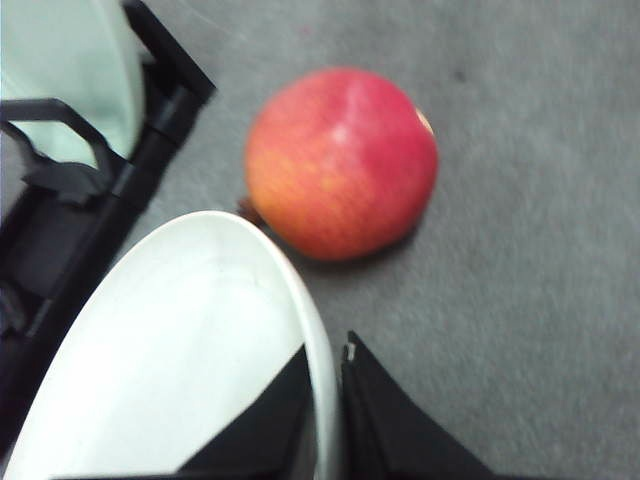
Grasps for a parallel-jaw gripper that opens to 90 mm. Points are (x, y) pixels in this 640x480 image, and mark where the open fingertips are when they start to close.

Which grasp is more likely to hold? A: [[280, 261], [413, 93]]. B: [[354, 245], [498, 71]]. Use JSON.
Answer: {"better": "A", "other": "slips"}

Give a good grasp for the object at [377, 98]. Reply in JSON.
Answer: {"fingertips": [[257, 237], [438, 110]]}

